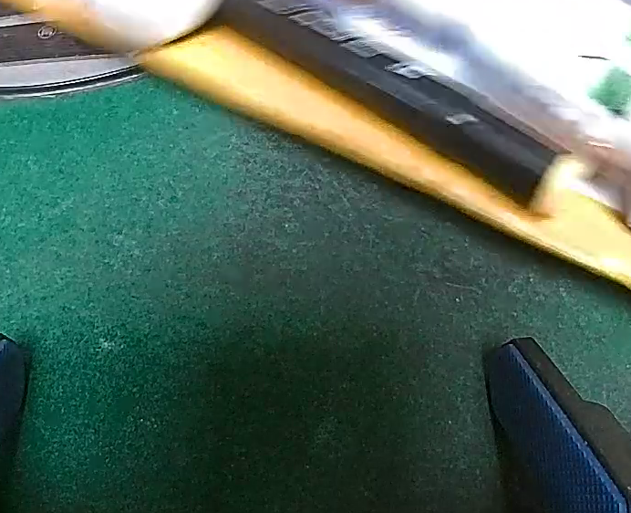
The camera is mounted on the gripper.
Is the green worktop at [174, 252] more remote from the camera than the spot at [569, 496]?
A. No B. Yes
B.
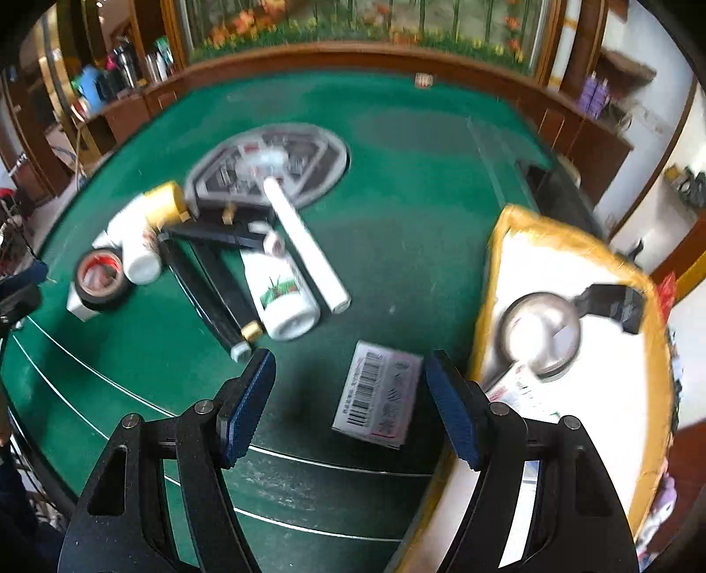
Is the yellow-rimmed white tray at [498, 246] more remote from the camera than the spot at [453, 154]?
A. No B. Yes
A.
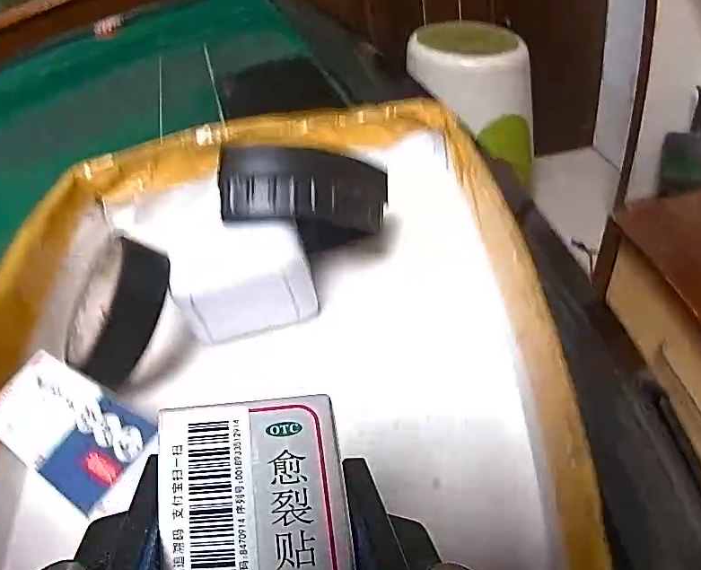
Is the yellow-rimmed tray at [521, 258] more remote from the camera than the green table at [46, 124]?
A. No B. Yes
A.
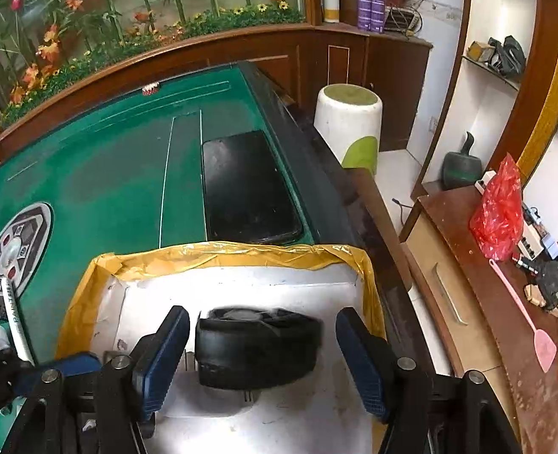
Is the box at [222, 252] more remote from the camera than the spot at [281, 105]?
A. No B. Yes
A.
